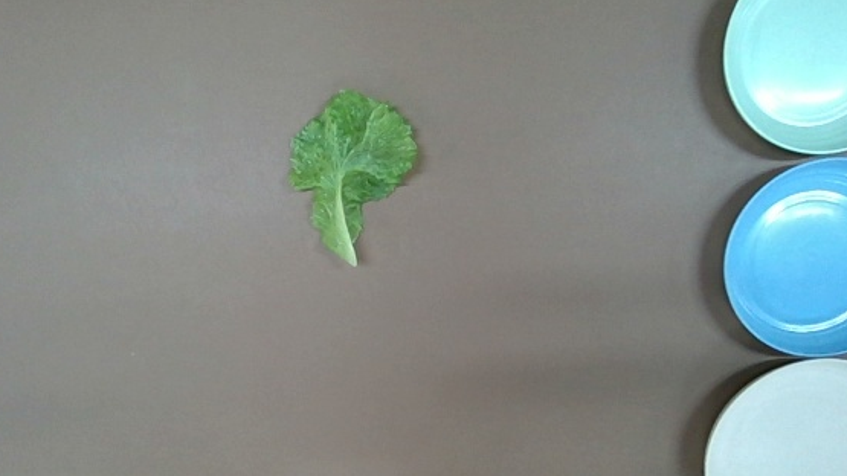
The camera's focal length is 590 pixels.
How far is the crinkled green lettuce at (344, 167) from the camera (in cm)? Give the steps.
True size ≈ 13.7 cm
Edges: (313, 221), (382, 102)
Apparent size = √((382 − 313)² + (221 − 102)²) = 138 px
Distance = focal length × true size / apparent size = 590 × 13.7 / 138 = 58.6 cm
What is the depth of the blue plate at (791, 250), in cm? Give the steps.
True size ≈ 18.7 cm
Edges: (790, 168), (790, 353)
Apparent size = 353 − 168 = 185 px
Distance = focal length × true size / apparent size = 590 × 18.7 / 185 = 59.6 cm
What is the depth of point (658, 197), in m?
0.60
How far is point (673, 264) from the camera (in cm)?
61.4
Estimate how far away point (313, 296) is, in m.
0.63
